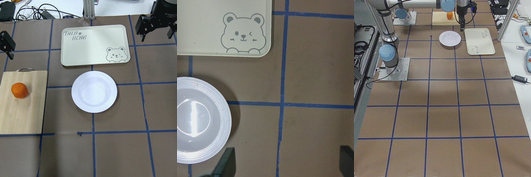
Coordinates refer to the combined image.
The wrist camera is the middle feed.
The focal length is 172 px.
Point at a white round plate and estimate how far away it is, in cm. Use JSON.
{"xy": [190, 119], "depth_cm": 45.8}
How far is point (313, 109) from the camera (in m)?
0.471
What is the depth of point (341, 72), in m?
0.462
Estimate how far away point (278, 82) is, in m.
0.461
